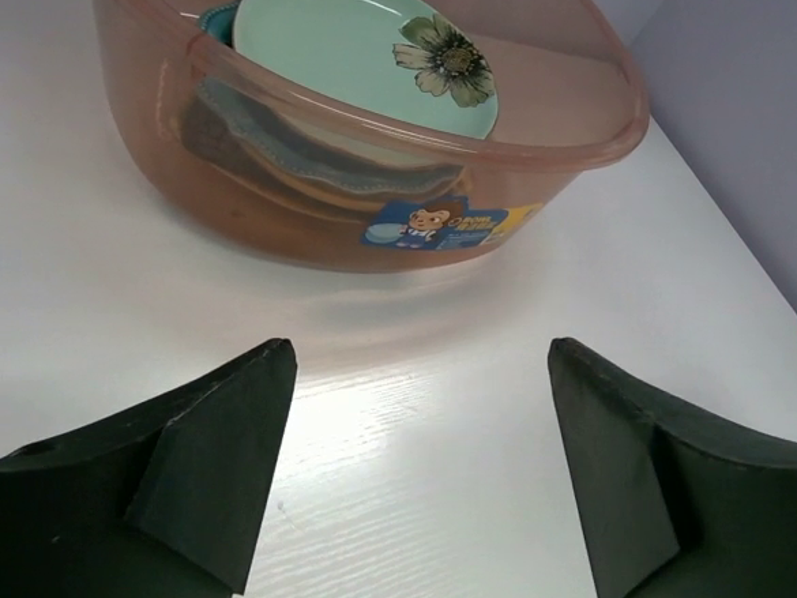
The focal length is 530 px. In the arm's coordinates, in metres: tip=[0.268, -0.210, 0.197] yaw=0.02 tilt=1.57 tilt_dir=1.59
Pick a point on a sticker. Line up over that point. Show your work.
Sticker: pixel (439, 222)
Going straight down, the gripper lands at: (280, 521)
Gap right in the picture ≈ 0.056 m
Gap up in the picture ≈ 0.175 m
Picture right, in the arm's axes = (cos(yaw), sin(yaw)) = (cos(0.02), sin(0.02)) = (1.000, 0.020)
Picture up, in the arm's axes = (-sin(yaw), cos(yaw)) = (-0.020, 1.000)
Move = gap right × picture right + gap up × picture up = 0.056 × (1.000, 0.020) + 0.175 × (-0.020, 1.000) = (0.053, 0.176) m
New position = tip + move = (0.268, -0.210) + (0.053, 0.176) = (0.321, -0.034) m
Length of the move = √(0.053² + 0.176²) = 0.184 m
Lined up before moving (within 0.02 m)? 0.184 ≥ 0.02, so no
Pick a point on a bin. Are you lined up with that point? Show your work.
Bin: pixel (327, 214)
Going straight down, the gripper lands at: (280, 521)
Gap right in the picture ≈ -0.016 m (as if seen from straight overhead; perspective puts the point's pixel right of the landing spot)
Gap up in the picture ≈ 0.159 m
Picture right, in the arm's axes = (cos(yaw), sin(yaw)) = (cos(0.02), sin(0.02)) = (1.000, 0.020)
Picture up, in the arm's axes = (-sin(yaw), cos(yaw)) = (-0.020, 1.000)
Move = gap right × picture right + gap up × picture up = -0.016 × (1.000, 0.020) + 0.159 × (-0.020, 1.000) = (-0.019, 0.159) m
New position = tip + move = (0.268, -0.210) + (-0.019, 0.159) = (0.249, -0.051) m
Length of the move = √((-0.019)² + 0.159²) = 0.160 m
Lined up (within 0.02 m)? 0.160 ≥ 0.02, so no
